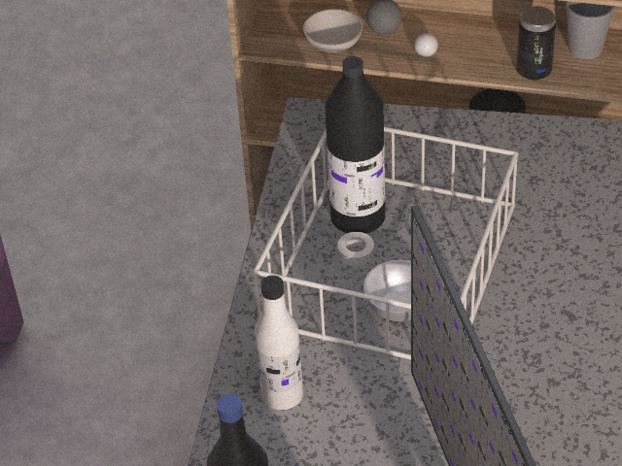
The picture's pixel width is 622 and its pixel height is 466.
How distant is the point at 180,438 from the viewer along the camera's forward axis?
9.802 feet

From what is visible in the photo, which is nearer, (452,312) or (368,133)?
(452,312)

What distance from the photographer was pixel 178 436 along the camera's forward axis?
2.991 metres

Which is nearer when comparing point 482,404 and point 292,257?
point 482,404

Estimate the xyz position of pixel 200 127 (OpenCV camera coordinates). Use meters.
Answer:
(-0.266, -0.254, 3.654)

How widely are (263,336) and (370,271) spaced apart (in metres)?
0.280

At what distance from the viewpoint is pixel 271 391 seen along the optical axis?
7.010ft

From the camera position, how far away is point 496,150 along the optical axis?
2357 mm

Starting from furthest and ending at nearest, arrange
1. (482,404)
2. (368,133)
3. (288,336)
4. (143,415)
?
(143,415) → (368,133) → (288,336) → (482,404)

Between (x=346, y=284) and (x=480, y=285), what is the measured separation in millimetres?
206

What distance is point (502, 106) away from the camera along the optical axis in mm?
2979

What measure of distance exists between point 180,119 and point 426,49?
105.9cm

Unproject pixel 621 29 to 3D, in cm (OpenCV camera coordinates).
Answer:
(57.7, -37.8, 282.0)

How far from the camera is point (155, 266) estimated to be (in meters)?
3.328

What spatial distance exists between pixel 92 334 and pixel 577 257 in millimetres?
1228

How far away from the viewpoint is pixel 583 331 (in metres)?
2.239

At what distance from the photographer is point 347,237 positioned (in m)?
2.375

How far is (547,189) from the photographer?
96.79 inches

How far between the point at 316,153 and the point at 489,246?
0.308 meters

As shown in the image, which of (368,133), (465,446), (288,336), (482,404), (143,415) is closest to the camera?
(482,404)

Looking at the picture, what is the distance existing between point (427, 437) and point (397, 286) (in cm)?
28.3

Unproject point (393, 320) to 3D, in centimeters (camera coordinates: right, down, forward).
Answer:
(12.2, 13.1, 225.3)
